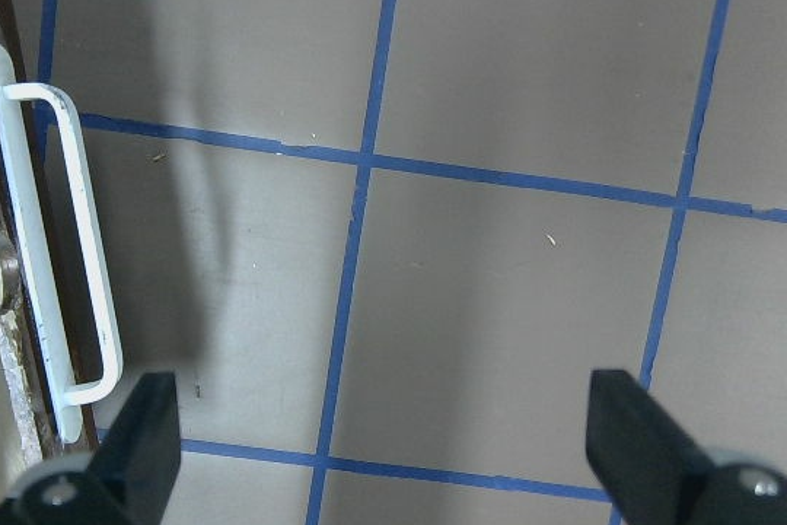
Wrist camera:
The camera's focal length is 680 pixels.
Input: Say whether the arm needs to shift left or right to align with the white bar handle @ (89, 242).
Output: left
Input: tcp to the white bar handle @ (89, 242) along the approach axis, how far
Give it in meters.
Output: 0.194 m
